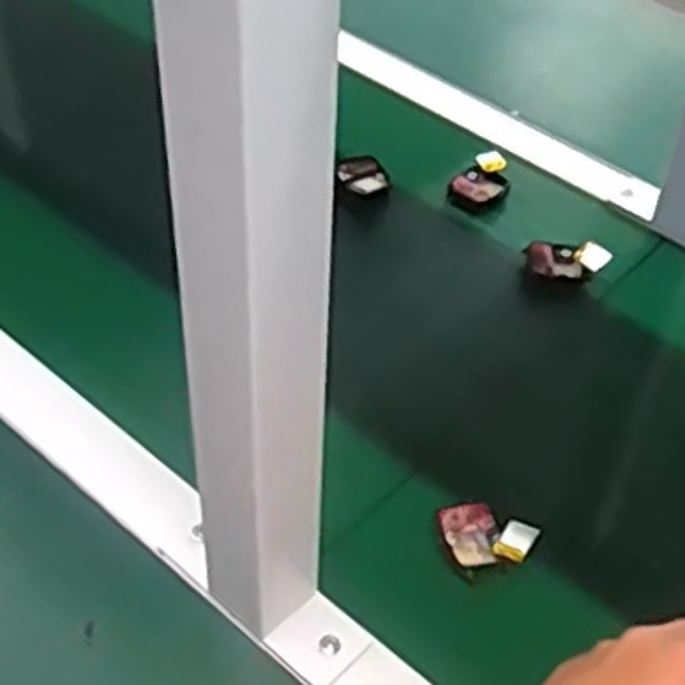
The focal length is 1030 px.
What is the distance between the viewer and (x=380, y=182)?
774mm

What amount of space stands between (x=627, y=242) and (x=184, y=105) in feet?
1.649

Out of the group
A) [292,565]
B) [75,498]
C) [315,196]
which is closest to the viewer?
[315,196]

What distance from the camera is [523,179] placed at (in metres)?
0.793

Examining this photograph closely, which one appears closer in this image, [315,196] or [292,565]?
[315,196]

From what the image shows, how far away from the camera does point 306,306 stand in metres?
0.387

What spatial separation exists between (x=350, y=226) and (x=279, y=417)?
0.360 m

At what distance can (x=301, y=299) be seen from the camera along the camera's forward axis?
383 mm

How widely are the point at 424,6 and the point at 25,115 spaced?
673 millimetres

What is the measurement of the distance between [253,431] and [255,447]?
0.035 feet

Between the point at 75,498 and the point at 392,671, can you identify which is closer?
the point at 392,671

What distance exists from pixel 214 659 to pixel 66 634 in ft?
0.244

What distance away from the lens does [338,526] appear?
55.7 centimetres

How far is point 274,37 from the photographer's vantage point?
0.969 feet

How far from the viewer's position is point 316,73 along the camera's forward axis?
31.7 centimetres

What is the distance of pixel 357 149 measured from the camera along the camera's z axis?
783 millimetres

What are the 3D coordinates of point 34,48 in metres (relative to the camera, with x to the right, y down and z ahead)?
(-0.409, -0.394, 1.420)

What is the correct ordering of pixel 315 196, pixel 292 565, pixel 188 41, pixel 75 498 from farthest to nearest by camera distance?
pixel 75 498 > pixel 292 565 > pixel 315 196 > pixel 188 41

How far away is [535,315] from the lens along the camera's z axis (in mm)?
702

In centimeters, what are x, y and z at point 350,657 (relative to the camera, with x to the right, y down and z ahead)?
(0.4, 15.4, 50.7)

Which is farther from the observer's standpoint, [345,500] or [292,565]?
[345,500]

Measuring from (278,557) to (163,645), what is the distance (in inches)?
3.25

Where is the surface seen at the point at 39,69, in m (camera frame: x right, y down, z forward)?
(-0.413, -0.375, 1.457)
